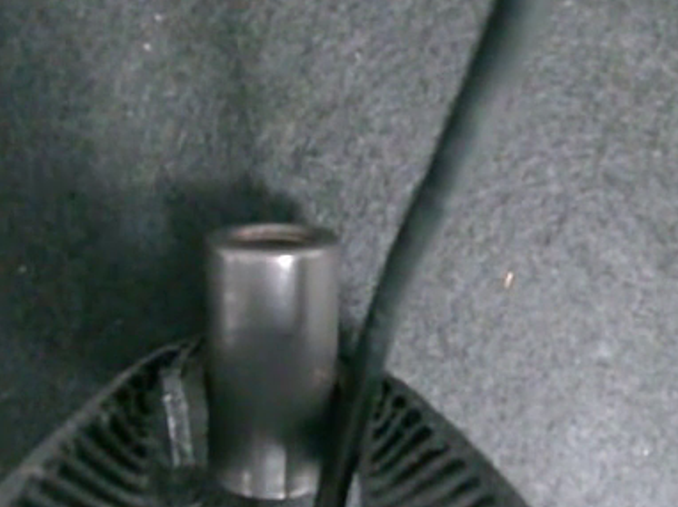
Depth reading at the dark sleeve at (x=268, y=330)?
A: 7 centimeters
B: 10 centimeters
B
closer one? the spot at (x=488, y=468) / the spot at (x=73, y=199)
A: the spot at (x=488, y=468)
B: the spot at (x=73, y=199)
A
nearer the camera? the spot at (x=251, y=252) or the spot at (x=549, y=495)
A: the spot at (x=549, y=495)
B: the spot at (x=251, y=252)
B
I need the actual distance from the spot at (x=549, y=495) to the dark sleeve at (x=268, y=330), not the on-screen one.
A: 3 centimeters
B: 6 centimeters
B
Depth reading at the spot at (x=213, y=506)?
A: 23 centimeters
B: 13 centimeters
B
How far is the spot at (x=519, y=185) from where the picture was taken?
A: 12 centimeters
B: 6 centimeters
A
